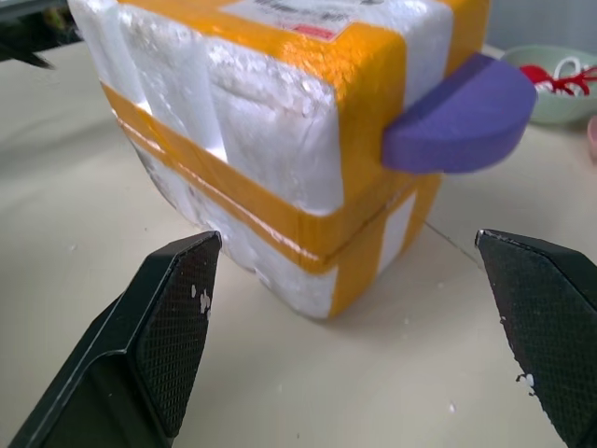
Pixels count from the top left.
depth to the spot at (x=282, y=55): 0.13 meters
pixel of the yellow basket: not in view
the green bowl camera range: 0.44 meters
